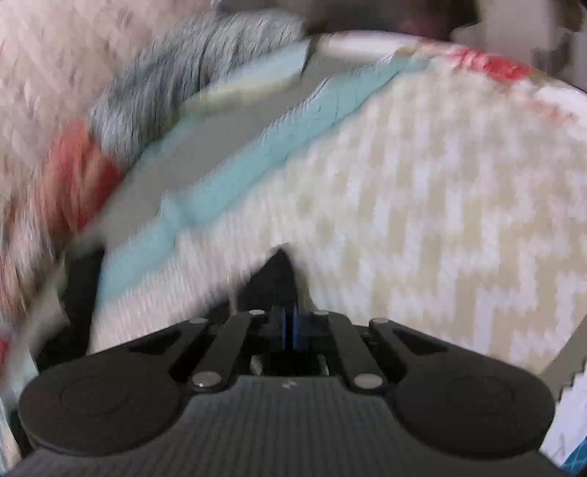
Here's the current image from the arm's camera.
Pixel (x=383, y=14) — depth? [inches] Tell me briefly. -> From the viewpoint of this photo, pixel (x=383, y=14) is 14.0 in away.
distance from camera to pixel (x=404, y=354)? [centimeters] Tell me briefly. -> Along the camera's viewing axis, pixel (x=404, y=354) is 6.4 cm out.
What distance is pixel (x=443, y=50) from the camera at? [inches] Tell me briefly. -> In this image, the depth of pixel (x=443, y=50) is roughly 10.0 in.
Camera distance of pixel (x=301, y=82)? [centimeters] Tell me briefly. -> The camera is separated from pixel (x=301, y=82) by 34.1 cm.
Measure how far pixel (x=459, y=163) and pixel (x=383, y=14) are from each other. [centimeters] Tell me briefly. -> Going straight from pixel (x=459, y=163) to pixel (x=383, y=14) covers 41.1 cm.
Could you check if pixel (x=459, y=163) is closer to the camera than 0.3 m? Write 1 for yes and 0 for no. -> 1
